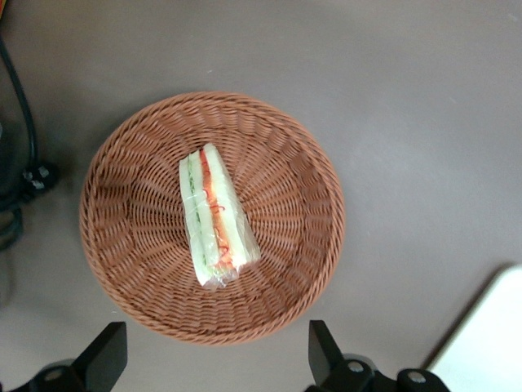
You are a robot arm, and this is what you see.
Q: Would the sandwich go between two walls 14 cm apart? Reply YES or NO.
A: YES
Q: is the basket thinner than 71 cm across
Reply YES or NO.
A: YES
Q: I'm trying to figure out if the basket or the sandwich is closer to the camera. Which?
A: The sandwich
